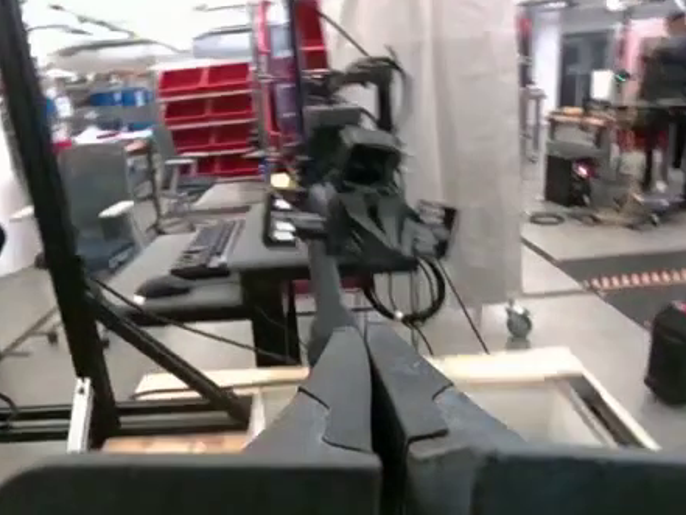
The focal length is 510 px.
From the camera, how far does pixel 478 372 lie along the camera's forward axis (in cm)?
85.9

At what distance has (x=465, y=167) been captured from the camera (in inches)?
88.56

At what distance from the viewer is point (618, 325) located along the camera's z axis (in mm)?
2678

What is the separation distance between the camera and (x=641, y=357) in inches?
94.58

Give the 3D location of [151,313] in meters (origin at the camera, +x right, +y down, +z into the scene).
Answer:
(-0.383, 0.112, 0.979)

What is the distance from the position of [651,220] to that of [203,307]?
4060mm

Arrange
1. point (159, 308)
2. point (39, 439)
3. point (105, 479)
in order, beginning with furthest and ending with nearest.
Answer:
point (159, 308)
point (39, 439)
point (105, 479)

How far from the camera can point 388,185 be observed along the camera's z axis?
0.503 metres

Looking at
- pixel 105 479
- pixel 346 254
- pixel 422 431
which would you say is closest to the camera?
pixel 105 479

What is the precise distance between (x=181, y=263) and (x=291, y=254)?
0.288 meters

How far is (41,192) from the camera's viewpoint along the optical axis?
0.601 m

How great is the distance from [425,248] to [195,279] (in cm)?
76.4

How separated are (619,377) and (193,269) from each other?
1.959 meters

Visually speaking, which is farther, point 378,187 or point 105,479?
point 378,187

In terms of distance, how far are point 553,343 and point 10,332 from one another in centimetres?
292.1

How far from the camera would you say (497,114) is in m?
2.190

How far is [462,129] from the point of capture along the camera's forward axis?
2.195 m

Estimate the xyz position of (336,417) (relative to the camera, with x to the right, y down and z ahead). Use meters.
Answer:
(-0.001, 0.022, 0.068)

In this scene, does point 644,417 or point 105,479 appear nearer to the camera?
point 105,479

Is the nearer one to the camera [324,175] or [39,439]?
[324,175]

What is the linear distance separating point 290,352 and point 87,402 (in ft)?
1.677

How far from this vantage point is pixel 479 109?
2177 millimetres

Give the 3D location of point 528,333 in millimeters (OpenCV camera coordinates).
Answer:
(943, 392, 2660)
